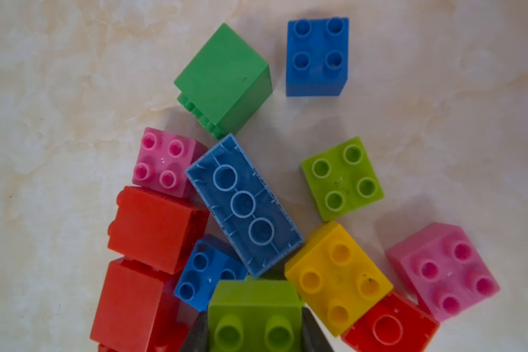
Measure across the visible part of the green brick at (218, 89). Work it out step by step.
Actual size ≈ 4.5 cm
Edge pixels: (195, 116), (254, 50)
Size in pixels = √((254 − 195)² + (116 − 50)²) = 89 px
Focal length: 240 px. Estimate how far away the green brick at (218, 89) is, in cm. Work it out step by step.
Distance from the camera = focal length × actual size ÷ size in pixels = 240 × 4.5 ÷ 89 = 12.1 cm
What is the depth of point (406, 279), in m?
0.12
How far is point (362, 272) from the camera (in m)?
0.10
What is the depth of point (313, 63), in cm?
12.6
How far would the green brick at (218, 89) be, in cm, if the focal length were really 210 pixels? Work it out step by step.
Distance from the camera = focal length × actual size ÷ size in pixels = 210 × 4.5 ÷ 89 = 10.6 cm
